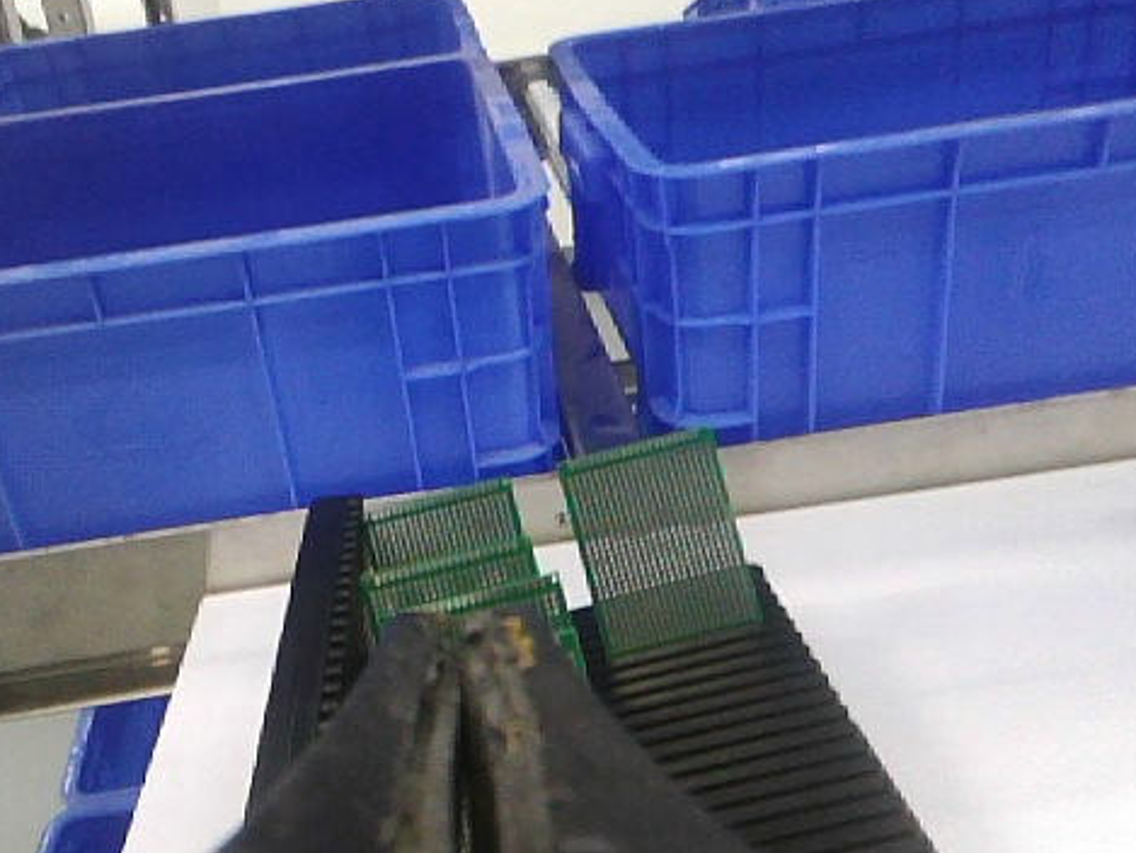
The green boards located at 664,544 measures 58 millimeters across.
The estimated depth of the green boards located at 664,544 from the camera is 445 millimeters.
